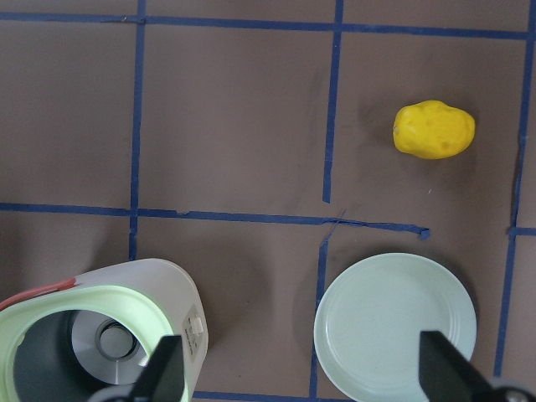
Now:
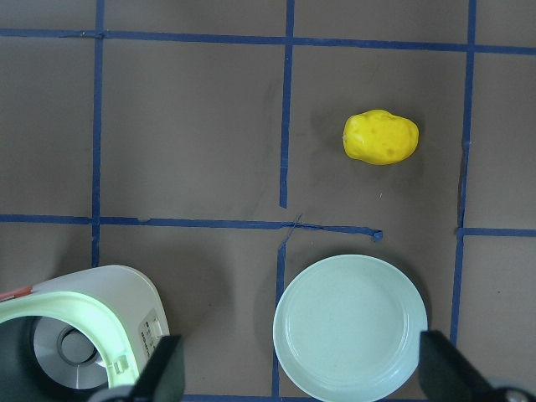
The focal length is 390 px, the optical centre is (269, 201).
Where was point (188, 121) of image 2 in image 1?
[230, 111]
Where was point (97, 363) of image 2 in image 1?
[136, 358]
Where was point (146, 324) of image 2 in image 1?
[189, 320]
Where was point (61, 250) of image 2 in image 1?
[98, 242]
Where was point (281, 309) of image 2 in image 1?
[322, 308]
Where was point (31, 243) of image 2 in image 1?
[68, 234]
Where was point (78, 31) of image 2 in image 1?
[118, 16]
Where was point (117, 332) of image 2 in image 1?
[164, 330]
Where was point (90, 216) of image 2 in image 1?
[128, 208]
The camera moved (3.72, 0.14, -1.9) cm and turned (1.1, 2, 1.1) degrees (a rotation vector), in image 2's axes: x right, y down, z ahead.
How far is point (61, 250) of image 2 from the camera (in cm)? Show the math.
In image 1: (98, 242)
Lens distortion: small
Without the rotation = (98, 242) rotated by (-1.1, -2, -1.1) degrees = (82, 254)
Disparity in x = 82 − 61 = 21 px
Pixels from centre = 82 − 269 = -187 px
Depth = (focal length × move right − pixels from centre × move ahead) ÷ disparity = (390 × 3.72 − (-187) × (-1.9)) ÷ 21 = (1450.8 − 355.3) ÷ 21 = 1095.5 ÷ 21 = 52.2 cm
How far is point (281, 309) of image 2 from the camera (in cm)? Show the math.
In image 1: (322, 308)
Lens distortion: small
Without the rotation = (322, 308) rotated by (-1.1, -2, -1.1) degrees = (311, 315)
Disparity in x = 311 − 281 = 30 px
Pixels from centre = 311 − 269 = 42 px
Depth = (focal length × move right − pixels from centre × move ahead) ÷ disparity = (390 × 3.72 − 42 × (-1.9)) ÷ 30 = (1450.8 − (-79.8)) ÷ 30 = 1530.6 ÷ 30 = 51.0 cm
